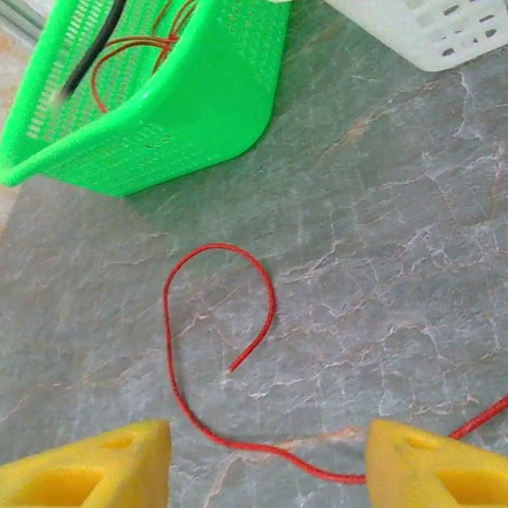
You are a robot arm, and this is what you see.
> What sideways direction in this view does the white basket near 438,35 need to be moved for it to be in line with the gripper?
left
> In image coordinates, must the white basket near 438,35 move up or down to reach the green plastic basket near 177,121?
down
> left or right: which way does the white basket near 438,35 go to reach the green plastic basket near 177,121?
left
